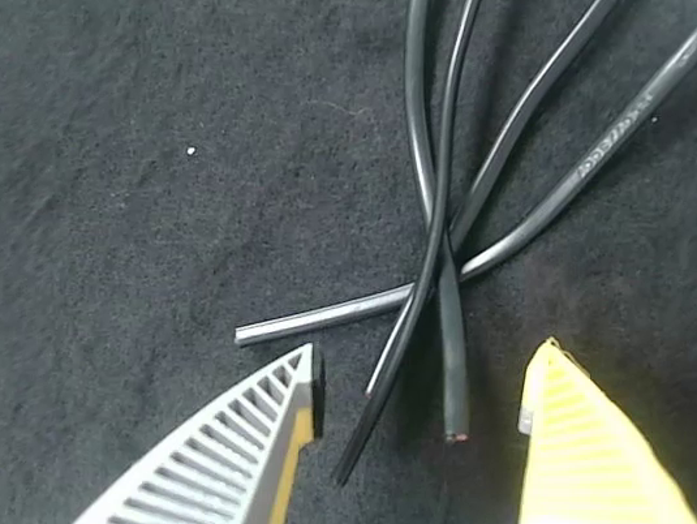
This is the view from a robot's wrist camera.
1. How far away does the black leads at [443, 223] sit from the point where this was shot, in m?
The camera is 0.138 m from the black leads at [443, 223].
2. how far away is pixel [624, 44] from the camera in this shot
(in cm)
Roughly 13.8 cm.
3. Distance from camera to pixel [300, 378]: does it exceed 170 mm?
No.
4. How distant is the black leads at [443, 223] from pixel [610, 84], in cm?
Just about 5.0 cm.
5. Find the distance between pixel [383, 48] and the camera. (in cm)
Roughly 15.6 cm.
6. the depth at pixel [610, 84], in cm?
Maybe 13.8 cm.
